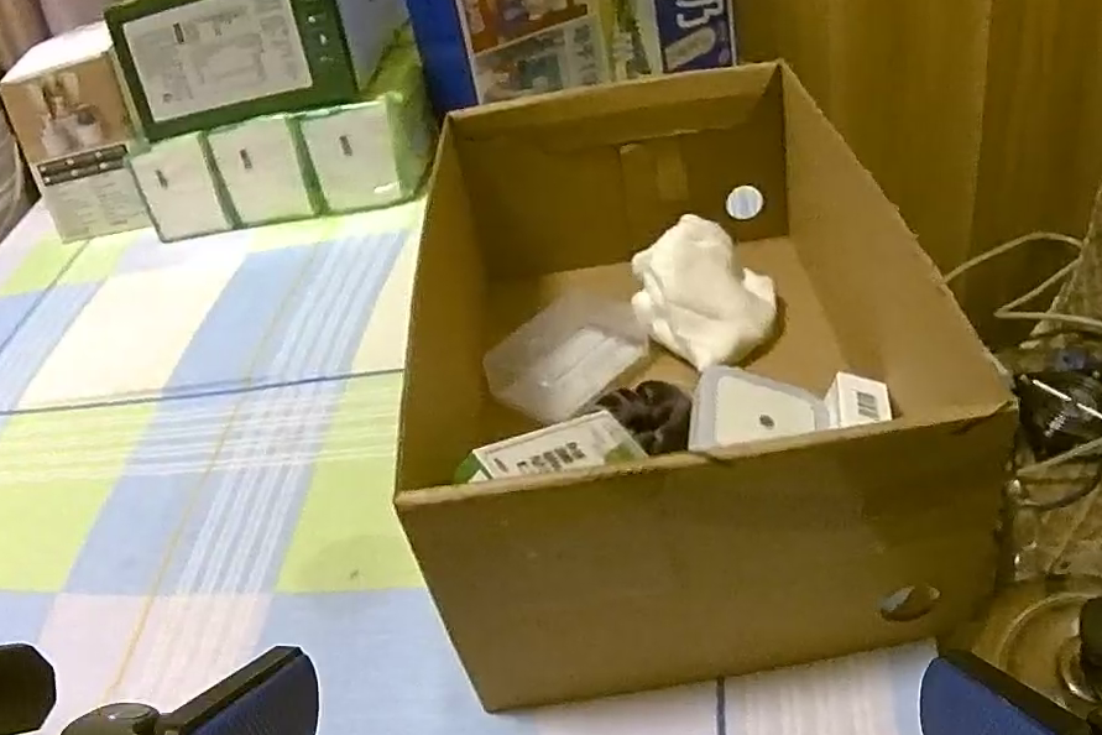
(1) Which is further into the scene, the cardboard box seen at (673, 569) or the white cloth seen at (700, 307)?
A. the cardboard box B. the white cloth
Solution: B
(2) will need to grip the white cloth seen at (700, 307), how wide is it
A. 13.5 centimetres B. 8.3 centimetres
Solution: B
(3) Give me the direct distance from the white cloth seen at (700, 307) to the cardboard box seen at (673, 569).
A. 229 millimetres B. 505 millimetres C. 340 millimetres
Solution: A
